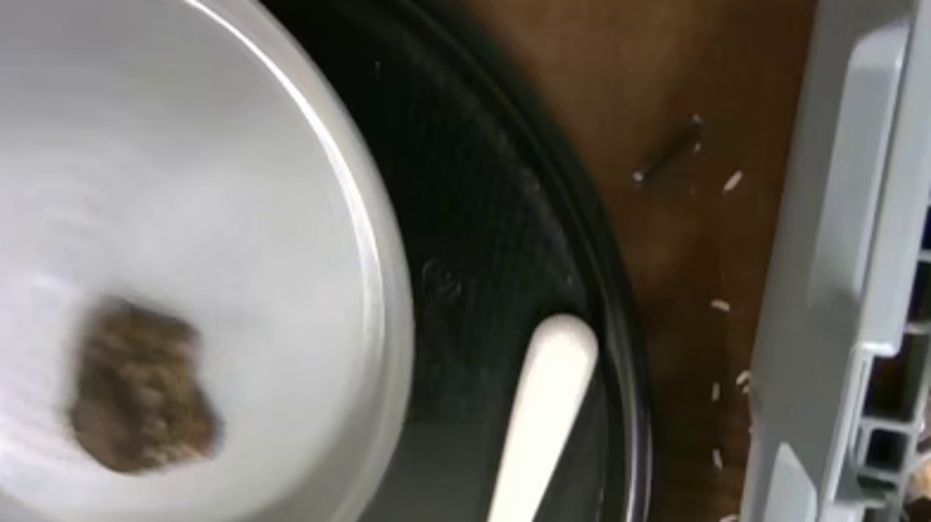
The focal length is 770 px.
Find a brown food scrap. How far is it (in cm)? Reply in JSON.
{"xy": [146, 425], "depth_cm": 26.8}
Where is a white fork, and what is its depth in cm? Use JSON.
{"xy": [564, 345], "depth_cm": 25.0}
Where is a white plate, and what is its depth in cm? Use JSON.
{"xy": [77, 141], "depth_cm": 24.7}
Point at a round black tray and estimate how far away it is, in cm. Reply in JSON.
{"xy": [495, 200], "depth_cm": 25.2}
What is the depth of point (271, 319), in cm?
25.4
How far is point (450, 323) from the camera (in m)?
0.262
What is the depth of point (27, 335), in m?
0.267
